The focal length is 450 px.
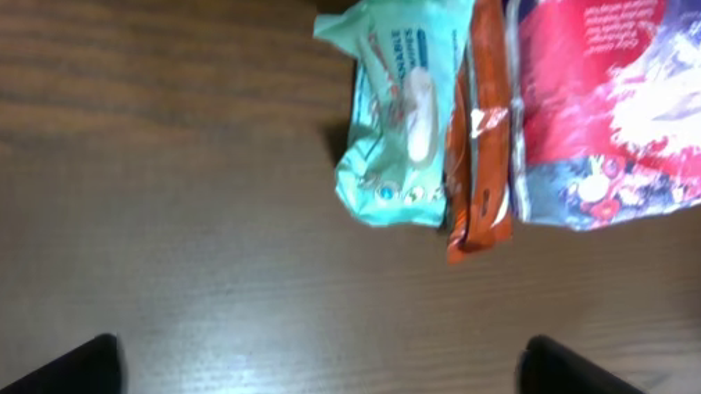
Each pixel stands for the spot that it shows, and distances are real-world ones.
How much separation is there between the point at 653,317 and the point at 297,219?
0.267 m

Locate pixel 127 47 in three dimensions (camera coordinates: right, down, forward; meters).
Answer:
(-0.104, -0.070, 0.203)

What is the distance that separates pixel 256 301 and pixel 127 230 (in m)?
0.076

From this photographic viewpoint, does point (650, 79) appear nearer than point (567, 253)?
Yes

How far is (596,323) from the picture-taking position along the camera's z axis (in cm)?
31.5

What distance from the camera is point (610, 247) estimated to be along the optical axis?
30.7 centimetres

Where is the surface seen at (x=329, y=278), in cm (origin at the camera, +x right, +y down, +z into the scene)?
(-1.2, 4.5, 25.2)

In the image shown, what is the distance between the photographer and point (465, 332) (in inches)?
11.20

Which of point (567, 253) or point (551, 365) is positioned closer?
point (551, 365)

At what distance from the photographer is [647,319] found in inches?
12.93

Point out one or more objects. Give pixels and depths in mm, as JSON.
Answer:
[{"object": "teal pack", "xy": [407, 103], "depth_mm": 203}]

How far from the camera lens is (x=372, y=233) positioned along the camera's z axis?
0.837ft

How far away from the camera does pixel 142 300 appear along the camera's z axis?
0.731 feet

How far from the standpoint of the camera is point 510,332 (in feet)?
0.967

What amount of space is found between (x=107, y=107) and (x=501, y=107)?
190 millimetres

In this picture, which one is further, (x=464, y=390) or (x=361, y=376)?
(x=464, y=390)

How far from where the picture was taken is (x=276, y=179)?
23.4cm

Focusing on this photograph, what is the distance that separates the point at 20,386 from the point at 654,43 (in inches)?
10.19
